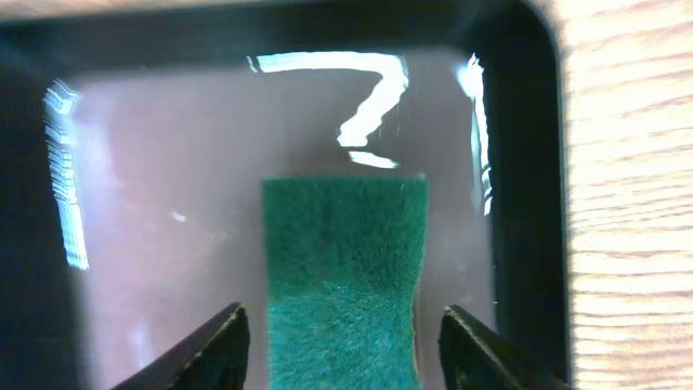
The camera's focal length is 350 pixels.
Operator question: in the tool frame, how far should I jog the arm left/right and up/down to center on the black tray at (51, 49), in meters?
0.098 meters left, then 0.067 meters up
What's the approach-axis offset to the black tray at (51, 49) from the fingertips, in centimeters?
~5.4 centimeters
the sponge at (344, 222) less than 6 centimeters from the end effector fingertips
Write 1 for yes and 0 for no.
1
